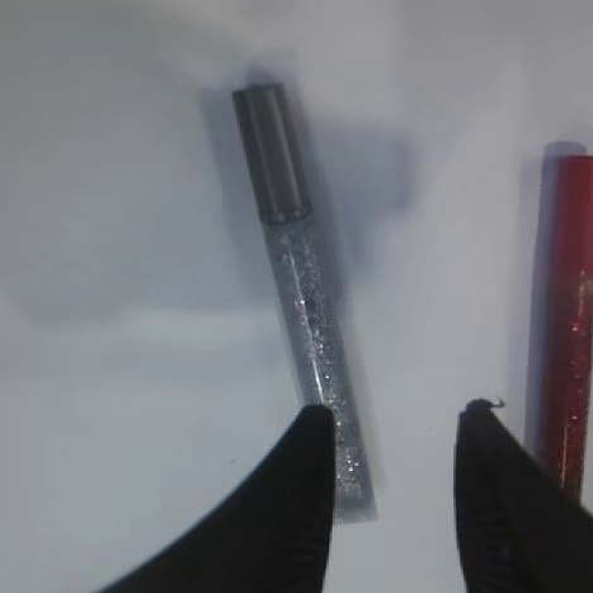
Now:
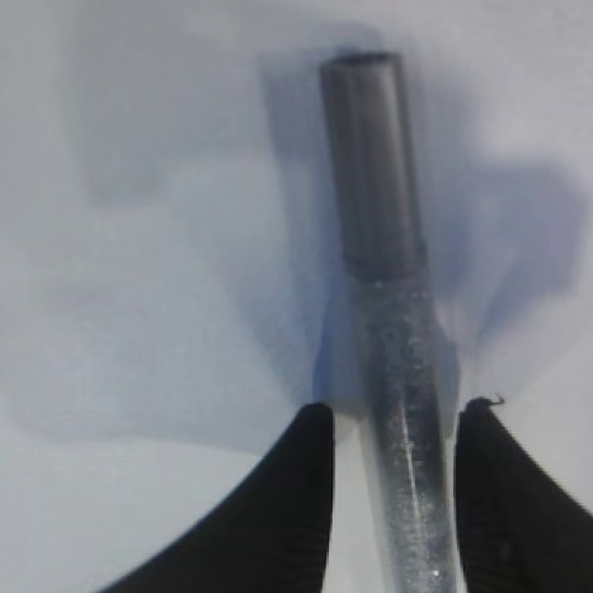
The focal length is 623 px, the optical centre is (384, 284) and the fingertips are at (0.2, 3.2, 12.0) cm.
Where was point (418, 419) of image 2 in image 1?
[319, 325]
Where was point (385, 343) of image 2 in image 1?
[286, 266]
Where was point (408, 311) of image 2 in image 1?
[301, 244]
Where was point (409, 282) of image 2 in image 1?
[300, 224]
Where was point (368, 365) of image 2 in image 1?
[281, 289]
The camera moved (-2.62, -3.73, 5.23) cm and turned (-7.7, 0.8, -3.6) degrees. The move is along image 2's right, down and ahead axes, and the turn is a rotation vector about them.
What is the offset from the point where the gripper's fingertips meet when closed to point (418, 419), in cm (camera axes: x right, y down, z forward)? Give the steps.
Same point in image 1: (319, 325)
Lens distortion: small
Corrected for the turn = (319, 325) rotated by (7.7, -0.8, 3.6) degrees = (310, 237)
Parallax in y = 237 − 419 = -182 px
Pixels from centre = 237 − 284 = -47 px
Depth = (focal length × move down − pixels from centre × move ahead) / parallax = (623 × (-3.73) − (-47) × 5.23) / (-182) = (-2323.79 − (-245.81)) / (-182) = -2077.98 / (-182) = 11.4 cm
Right of the camera = (x − centre x) × depth / focal length = (418 − 384) × 11.4 / 623 = 0.6 cm
Down from the camera = (y − centre y) × depth / focal length = (419 − 284) × 11.4 / 623 = 2.5 cm
Offset = (right, down, depth) − fingertips = (0.6, 2.5, 11.4) − (0.2, 3.2, 12.0) = (0.4, -0.7, -0.6) cm
Between the fingers? yes
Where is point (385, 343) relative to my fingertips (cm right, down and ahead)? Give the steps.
Same point in image 1: (286, 266)
Lens distortion: small
Corrected for the turn = (286, 266) rotated by (7.7, -0.8, 3.6) degrees = (280, 175)
Parallax in y = 175 − 343 = -168 px
Pixels from centre = 175 − 284 = -109 px
Depth = (focal length × move down − pixels from centre × move ahead) / parallax = (623 × (-3.73) − (-109) × 5.23) / (-168) = (-2323.79 − (-570.07)) / (-168) = -1753.72 / (-168) = 10.4 cm
Right of the camera = (x − centre x) × depth / focal length = (385 − 384) × 10.4 / 623 = 0.0 cm
Down from the camera = (y − centre y) × depth / focal length = (343 − 284) × 10.4 / 623 = 1.0 cm
Offset = (right, down, depth) − fingertips = (0.0, 1.0, 10.4) − (0.2, 3.2, 12.0) = (-0.2, -2.2, -1.6) cm
Between the fingers? no
